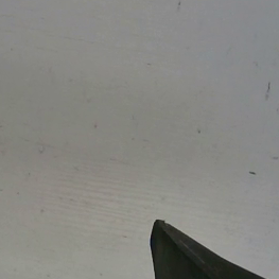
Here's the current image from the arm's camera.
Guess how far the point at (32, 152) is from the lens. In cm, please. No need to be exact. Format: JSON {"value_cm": 33}
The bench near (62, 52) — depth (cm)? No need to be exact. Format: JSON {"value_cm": 35}
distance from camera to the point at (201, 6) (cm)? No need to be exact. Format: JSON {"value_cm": 38}
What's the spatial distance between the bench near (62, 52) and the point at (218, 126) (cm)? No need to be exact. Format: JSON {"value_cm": 14}
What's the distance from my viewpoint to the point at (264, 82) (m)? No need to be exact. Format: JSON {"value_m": 0.36}
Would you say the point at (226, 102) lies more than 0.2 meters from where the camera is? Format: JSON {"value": true}
